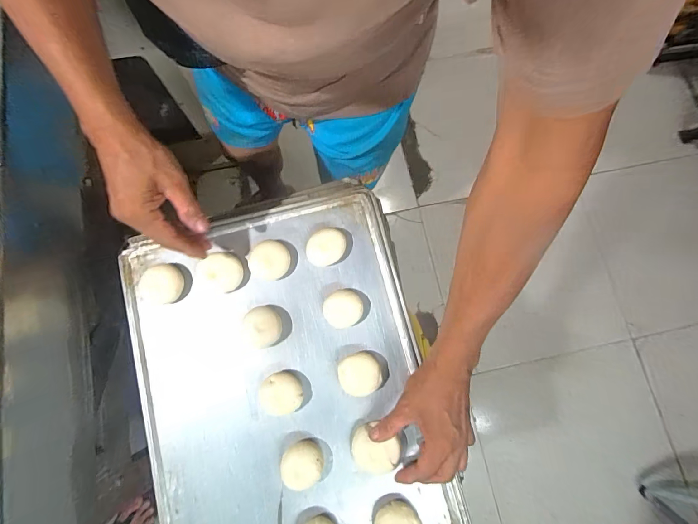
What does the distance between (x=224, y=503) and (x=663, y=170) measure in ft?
5.960

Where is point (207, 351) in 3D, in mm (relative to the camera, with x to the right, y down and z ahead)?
(-177, 111, 423)

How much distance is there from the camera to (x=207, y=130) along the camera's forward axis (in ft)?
3.245

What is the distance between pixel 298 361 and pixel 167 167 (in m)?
0.262

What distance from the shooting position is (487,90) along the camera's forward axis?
3.659 ft

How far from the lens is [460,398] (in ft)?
1.175

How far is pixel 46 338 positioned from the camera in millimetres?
397

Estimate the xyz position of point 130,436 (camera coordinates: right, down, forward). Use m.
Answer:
(-0.382, 0.304, 0.593)

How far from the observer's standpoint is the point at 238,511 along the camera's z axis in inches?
15.32

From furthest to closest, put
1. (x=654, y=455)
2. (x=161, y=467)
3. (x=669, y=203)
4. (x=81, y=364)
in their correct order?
(x=669, y=203) > (x=654, y=455) > (x=81, y=364) > (x=161, y=467)

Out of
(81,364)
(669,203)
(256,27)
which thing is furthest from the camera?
(669,203)

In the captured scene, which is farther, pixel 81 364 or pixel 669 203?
pixel 669 203

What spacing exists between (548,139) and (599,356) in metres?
1.174

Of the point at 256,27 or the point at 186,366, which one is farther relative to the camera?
the point at 186,366

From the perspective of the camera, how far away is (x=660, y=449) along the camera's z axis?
1003mm

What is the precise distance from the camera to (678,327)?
1182 millimetres

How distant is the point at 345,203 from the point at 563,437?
3.644 ft

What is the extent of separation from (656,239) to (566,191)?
1510mm

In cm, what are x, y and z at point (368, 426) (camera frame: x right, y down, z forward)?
(2.3, 19.4, 40.2)

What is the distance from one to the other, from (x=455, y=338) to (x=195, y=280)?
1.052 feet

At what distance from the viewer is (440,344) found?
35.1 cm

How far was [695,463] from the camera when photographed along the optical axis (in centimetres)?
107.9
